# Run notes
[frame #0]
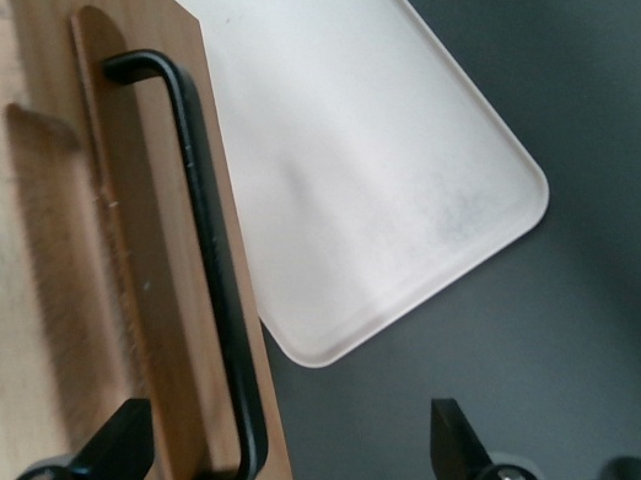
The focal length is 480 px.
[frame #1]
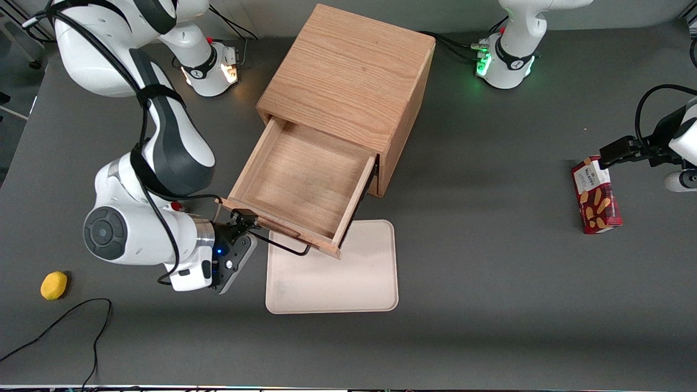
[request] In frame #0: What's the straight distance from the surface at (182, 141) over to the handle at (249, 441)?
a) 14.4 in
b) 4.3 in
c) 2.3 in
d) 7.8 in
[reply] b) 4.3 in
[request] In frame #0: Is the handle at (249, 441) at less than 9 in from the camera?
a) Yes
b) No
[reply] a) Yes
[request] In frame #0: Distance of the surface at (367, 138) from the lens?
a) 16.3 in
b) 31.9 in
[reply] a) 16.3 in
